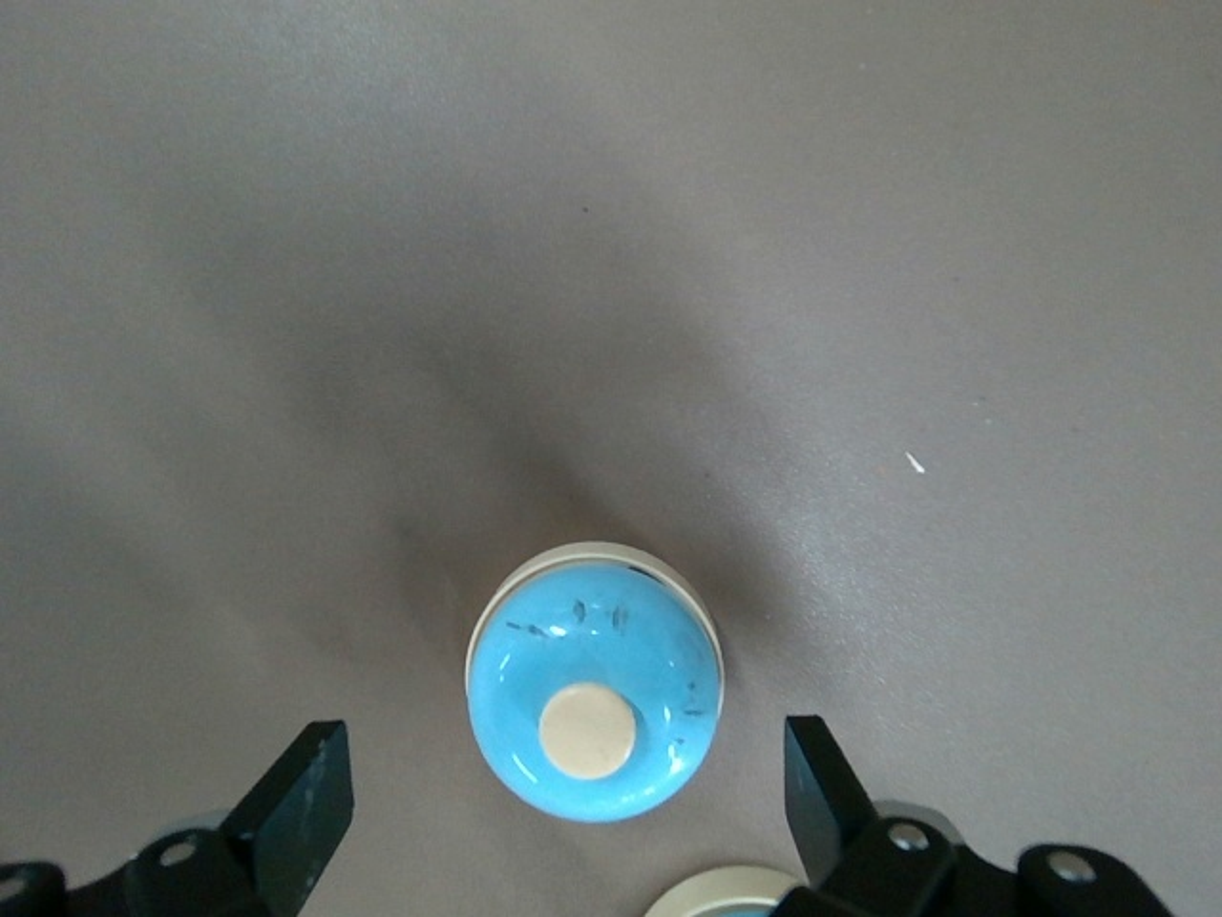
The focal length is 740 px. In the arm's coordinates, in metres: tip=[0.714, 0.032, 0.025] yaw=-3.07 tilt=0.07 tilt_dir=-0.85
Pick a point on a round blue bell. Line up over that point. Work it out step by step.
Round blue bell: at (596, 682)
Where the gripper would land: (566, 730)
Error right in the picture ~ 0.008 m
Error up in the picture ~ 0.014 m
Picture right, in the arm's axes = (cos(yaw), sin(yaw)) = (cos(-3.07), sin(-3.07)) = (-0.997, -0.072)
Picture up, in the arm's axes = (-sin(yaw), cos(yaw)) = (0.072, -0.997)
Move = error right * picture right + error up * picture up = 0.008 * (-0.997, -0.072) + 0.014 * (0.072, -0.997) = (-0.007, -0.015) m
Goal = tip + move = (0.714, 0.032) + (-0.007, -0.015) = (0.707, 0.017) m
Distance to move = sqrt((-0.007)**2 + (-0.015)**2) = 0.017 m
Lined up before the move (within 0.02 m)? 0.017 < 0.02, so yes
